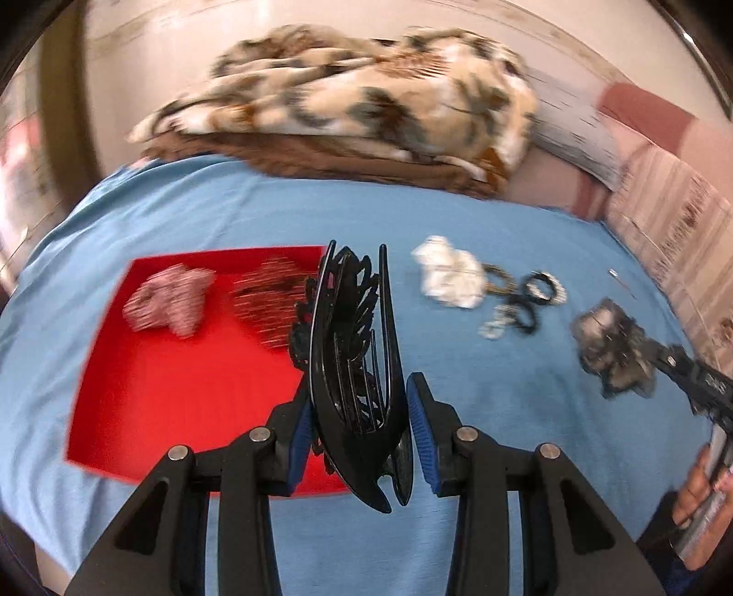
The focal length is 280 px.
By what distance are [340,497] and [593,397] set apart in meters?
0.29

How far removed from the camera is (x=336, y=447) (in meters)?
0.09

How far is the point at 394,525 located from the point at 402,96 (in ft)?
1.86

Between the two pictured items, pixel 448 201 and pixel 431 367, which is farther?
pixel 448 201

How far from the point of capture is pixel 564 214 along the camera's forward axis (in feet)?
1.82

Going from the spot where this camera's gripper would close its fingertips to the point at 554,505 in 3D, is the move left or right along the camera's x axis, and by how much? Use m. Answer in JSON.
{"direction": "right", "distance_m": 0.046}

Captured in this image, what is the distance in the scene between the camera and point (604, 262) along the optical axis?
0.44 metres

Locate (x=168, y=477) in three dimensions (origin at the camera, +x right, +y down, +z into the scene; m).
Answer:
(-0.054, 0.047, 0.052)

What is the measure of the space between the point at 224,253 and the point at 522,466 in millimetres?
294

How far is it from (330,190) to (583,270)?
486mm

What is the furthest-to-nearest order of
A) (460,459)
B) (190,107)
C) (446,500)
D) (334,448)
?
(190,107) → (446,500) → (334,448) → (460,459)

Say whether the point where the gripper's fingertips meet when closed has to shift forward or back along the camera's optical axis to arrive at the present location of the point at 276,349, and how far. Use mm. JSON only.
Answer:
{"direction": "forward", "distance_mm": 103}

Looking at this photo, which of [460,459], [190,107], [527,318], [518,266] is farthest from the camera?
[190,107]

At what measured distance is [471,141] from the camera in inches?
17.98

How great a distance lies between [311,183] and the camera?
1.540 ft

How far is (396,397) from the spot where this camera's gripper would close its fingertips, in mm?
28

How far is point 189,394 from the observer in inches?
7.50

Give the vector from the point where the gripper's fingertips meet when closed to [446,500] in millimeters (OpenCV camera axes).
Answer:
(60, 105, 32)

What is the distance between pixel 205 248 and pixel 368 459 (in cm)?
32.9

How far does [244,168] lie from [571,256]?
65.3cm

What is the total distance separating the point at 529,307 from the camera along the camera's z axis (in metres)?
0.32

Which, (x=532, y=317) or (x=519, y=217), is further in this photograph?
(x=519, y=217)

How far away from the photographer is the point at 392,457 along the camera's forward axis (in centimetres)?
10.0

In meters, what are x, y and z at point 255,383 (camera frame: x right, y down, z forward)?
(-0.088, 0.062, 0.210)

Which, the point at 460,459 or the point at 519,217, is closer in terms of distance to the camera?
the point at 460,459

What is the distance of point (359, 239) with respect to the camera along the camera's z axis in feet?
1.19

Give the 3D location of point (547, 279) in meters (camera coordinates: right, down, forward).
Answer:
(0.274, -0.041, 0.355)
